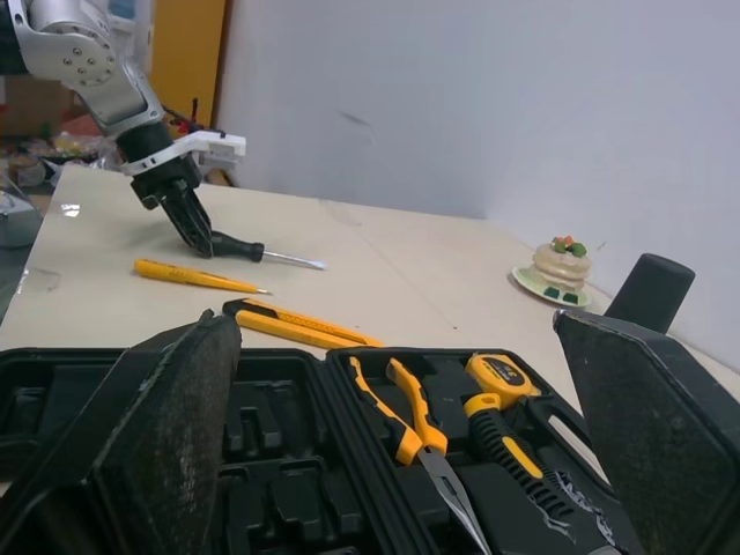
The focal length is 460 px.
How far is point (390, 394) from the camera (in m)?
0.328
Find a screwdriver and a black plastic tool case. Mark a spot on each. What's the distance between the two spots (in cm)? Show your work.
Screwdriver: at (227, 245), depth ≈ 48.3 cm
Black plastic tool case: at (312, 482), depth ≈ 24.1 cm
Gap in the image plane ≈ 18.6 cm
Depth gap = 48.3 - 24.1 = 24.2 cm
Distance = √(gap in the image plane² + depth gap²) = √(18.6² + 24.2²) = 30.5 cm
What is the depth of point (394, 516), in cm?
22.9
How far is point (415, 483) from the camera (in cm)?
25.4
